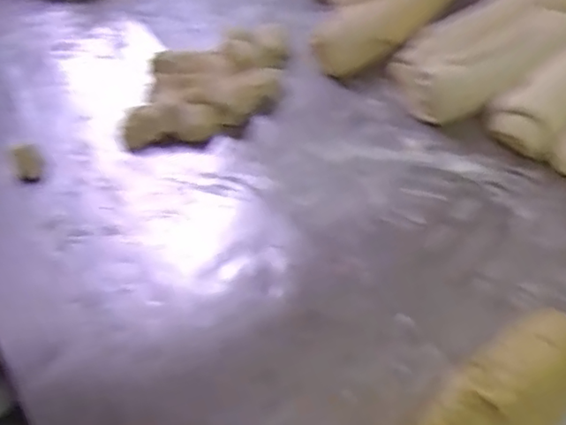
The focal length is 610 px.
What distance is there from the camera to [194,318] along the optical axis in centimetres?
52.7

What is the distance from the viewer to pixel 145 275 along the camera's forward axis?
55.2 centimetres

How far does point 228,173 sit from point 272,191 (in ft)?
0.17

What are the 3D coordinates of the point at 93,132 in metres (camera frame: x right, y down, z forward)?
(-0.208, -0.087, 0.690)

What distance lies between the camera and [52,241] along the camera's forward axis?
0.59 m

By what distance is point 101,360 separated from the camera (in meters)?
0.52

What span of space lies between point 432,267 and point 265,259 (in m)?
0.15

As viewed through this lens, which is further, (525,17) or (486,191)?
(525,17)

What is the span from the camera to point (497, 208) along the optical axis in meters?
0.56

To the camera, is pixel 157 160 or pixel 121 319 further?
pixel 157 160

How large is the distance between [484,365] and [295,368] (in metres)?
0.15

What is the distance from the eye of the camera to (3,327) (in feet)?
1.77

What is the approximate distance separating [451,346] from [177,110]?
1.228 feet

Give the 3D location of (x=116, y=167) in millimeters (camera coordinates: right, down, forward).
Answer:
(-170, -46, 643)

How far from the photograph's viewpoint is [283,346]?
1.642 feet

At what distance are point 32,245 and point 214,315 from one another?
193 millimetres

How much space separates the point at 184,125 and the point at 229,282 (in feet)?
0.68

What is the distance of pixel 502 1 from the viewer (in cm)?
67.1

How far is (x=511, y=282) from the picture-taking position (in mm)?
521

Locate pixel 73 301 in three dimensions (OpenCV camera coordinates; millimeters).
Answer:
(-182, 78, 542)
